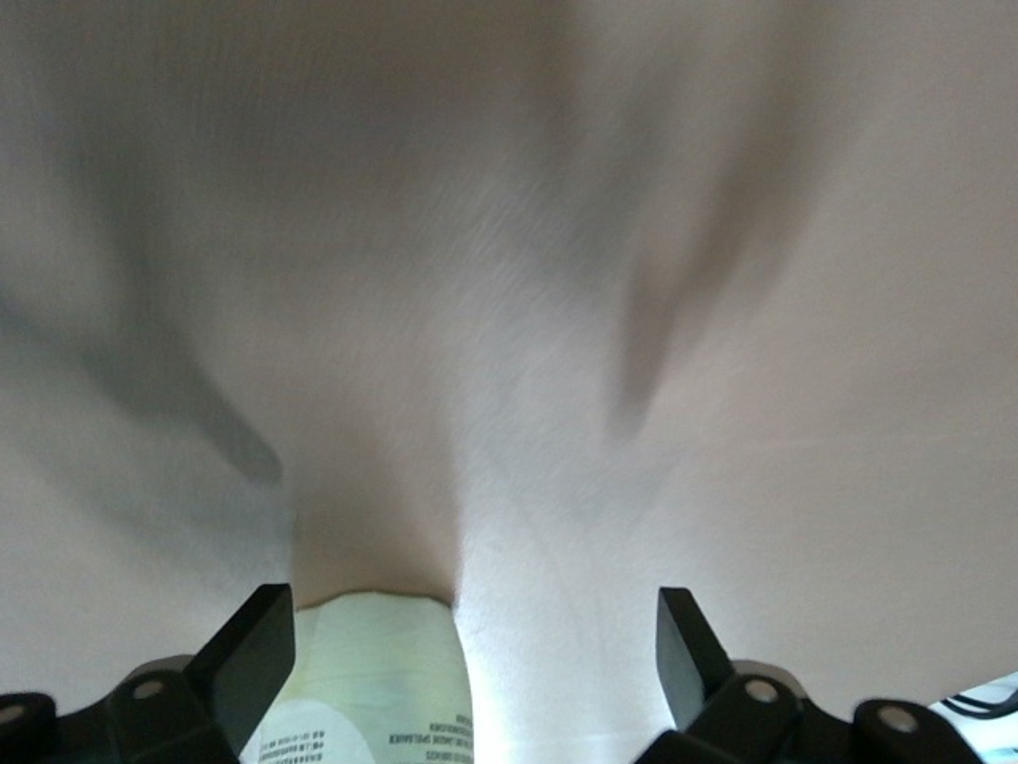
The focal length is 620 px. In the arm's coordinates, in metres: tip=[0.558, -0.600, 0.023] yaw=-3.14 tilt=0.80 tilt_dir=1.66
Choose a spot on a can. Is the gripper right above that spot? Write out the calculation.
Can: at (380, 683)
Where the gripper would land: (468, 519)
Gap right in the image ≈ -0.032 m
Gap up in the image ≈ -0.037 m
Image right, in the arm's axes = (cos(yaw), sin(yaw)) = (cos(-3.14), sin(-3.14)) = (-1.000, -0.002)
Image up, in the arm's axes = (-sin(yaw), cos(yaw)) = (0.002, -1.000)
Move = gap right × image right + gap up × image up = -0.032 × (-1.000, -0.002) + (-0.037) × (0.002, -1.000) = (0.032, 0.037) m
Goal = tip + move = (0.558, -0.600) + (0.032, 0.037) = (0.590, -0.563) m
Length of the move = √(0.032² + 0.037²) = 0.049 m
Lined up (within 0.02 m)? 0.049 ≥ 0.02, so no
